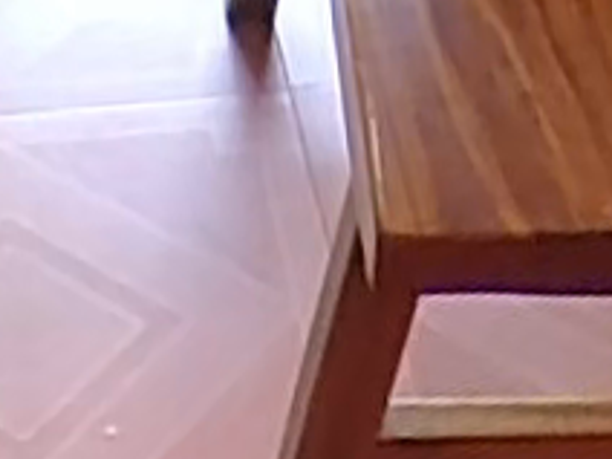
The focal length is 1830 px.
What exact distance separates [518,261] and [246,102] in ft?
2.568

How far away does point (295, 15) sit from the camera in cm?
162.3

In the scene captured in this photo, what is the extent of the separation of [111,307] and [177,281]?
5.7 centimetres

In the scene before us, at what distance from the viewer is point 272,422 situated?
1.328 metres

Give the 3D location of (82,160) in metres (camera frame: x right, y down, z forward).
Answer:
(-0.189, -0.059, 1.540)

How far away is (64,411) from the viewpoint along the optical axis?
1.347m

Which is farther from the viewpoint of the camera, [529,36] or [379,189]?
[529,36]

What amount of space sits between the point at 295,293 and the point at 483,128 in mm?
572

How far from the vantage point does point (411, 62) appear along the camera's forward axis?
0.918 metres

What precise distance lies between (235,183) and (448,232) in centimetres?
71.5

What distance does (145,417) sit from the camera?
1.346 metres

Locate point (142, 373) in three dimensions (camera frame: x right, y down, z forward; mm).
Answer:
(-123, 108, 1376)

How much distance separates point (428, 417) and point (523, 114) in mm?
251

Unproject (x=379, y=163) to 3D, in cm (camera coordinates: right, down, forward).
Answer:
(3.5, -3.2, 87.1)

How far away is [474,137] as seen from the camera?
34.91 inches

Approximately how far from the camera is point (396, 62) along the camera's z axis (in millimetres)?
919

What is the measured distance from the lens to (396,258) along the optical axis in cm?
85.3

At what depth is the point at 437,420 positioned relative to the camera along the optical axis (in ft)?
3.601

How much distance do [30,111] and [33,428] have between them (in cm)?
34.7
